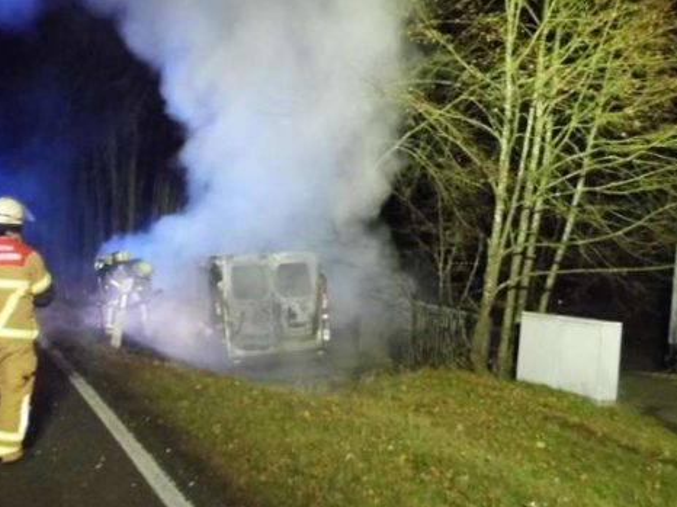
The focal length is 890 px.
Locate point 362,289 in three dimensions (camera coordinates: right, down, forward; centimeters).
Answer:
(42, 64, 1577)

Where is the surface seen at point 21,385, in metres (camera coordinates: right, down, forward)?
(-2.19, 0.91, 6.12)

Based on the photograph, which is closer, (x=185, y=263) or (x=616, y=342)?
(x=616, y=342)

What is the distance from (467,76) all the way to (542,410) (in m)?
4.64

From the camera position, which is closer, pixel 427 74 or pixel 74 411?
pixel 74 411

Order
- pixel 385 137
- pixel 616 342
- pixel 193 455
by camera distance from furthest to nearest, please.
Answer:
pixel 385 137
pixel 616 342
pixel 193 455

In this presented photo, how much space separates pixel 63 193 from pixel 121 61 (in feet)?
78.6

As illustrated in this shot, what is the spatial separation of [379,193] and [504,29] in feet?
12.6

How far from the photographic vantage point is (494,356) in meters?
15.3

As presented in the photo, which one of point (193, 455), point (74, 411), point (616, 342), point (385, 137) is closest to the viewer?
point (193, 455)

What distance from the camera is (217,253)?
13.2m

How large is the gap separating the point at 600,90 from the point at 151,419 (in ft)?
23.4

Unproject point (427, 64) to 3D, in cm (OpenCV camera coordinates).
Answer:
(119, -251, 1201)

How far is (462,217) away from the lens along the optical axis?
13.9 metres

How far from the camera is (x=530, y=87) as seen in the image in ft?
38.7

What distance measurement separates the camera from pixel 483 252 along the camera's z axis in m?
14.9

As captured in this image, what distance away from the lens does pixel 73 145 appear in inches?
1517

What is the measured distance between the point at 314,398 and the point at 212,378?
157cm

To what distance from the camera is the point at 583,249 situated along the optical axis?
13.2 m

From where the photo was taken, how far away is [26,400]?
619 centimetres

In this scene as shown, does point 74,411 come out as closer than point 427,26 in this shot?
Yes

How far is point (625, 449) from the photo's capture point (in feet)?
26.4

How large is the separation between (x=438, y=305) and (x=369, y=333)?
1451mm
